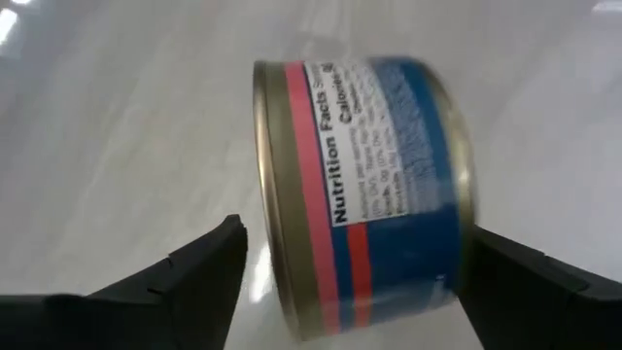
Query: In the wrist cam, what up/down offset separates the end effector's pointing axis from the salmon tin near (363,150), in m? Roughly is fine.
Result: up 0.04 meters
